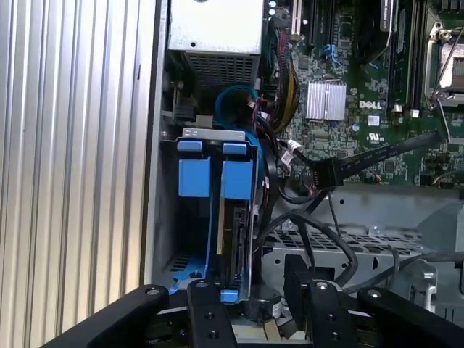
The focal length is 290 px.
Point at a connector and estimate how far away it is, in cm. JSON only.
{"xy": [328, 174], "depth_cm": 13.8}
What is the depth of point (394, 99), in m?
0.320
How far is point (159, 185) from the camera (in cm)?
20.3
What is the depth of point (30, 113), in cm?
35.5
